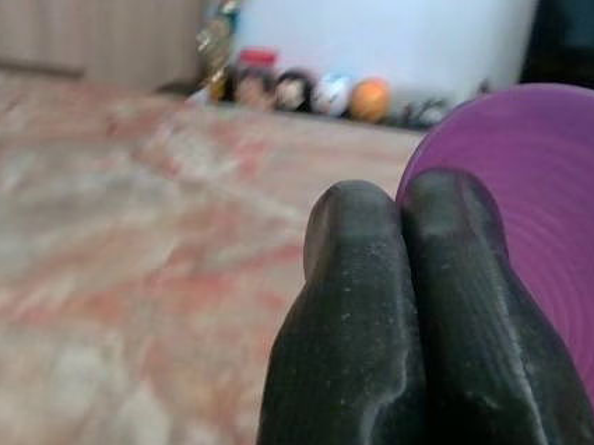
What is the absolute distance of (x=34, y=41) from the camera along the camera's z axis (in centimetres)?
99.7

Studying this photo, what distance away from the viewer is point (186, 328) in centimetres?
38.0

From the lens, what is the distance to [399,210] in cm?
9.7

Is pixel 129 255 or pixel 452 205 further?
pixel 129 255

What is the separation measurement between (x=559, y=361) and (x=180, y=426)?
0.904ft

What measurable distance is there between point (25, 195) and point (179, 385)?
12.21 inches

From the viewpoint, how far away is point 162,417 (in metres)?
0.311

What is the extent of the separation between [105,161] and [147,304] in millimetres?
285

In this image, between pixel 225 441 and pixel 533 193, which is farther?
pixel 225 441

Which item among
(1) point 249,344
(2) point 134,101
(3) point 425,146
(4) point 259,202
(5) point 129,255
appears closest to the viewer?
(3) point 425,146

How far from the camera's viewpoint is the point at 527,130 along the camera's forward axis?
125 millimetres

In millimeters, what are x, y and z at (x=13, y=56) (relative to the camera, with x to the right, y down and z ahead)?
(-495, -293, 1020)

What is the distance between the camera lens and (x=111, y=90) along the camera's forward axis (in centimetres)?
91.0

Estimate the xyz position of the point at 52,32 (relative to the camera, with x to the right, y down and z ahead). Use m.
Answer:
(-0.417, -0.326, 0.985)

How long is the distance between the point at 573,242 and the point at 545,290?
15 mm

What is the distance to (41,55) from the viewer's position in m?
1.007

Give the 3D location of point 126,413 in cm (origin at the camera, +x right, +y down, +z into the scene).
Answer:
(-8.8, 9.8, 31.3)

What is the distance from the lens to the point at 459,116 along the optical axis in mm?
118

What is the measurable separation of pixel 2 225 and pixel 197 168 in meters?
0.204

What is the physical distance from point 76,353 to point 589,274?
303mm

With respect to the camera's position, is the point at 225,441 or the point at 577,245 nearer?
the point at 577,245

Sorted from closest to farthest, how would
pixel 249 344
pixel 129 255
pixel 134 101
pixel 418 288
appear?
pixel 418 288 → pixel 249 344 → pixel 129 255 → pixel 134 101

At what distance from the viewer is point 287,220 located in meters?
0.532
